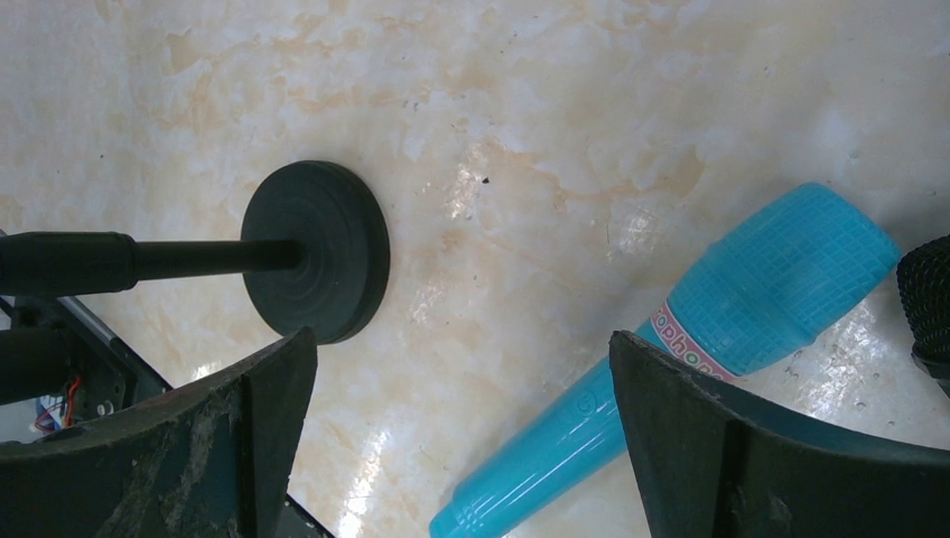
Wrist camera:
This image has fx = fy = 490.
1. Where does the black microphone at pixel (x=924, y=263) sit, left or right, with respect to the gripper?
right
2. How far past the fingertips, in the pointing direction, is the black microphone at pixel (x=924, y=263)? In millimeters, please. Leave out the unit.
14
